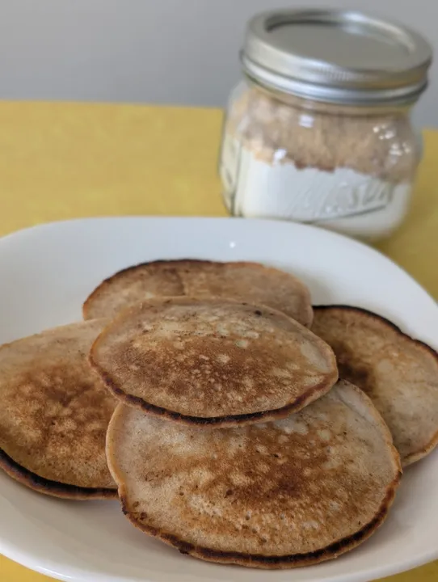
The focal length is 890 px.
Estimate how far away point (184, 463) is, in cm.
32.7
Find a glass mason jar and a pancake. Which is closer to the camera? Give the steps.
Glass mason jar: pixel (320, 137), depth ≈ 41.8 cm
Pancake: pixel (259, 481), depth ≈ 32.5 cm
Comparison: 32.5 < 41.8
Closer: pancake
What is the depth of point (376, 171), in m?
0.425
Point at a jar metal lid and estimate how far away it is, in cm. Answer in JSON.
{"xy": [336, 56], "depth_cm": 41.4}
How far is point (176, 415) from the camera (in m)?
0.326
